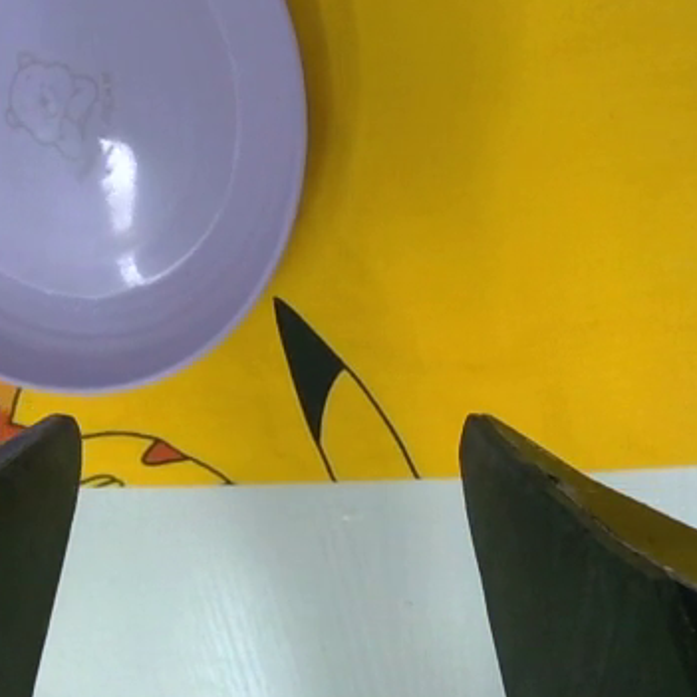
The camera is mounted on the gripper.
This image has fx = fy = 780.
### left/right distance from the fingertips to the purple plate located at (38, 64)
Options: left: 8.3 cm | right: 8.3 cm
left: 8.3 cm

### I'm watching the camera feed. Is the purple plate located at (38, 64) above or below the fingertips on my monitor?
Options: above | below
above

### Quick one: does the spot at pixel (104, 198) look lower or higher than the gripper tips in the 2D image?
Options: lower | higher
higher

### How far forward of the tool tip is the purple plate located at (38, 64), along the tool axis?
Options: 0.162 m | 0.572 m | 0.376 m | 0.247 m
0.162 m

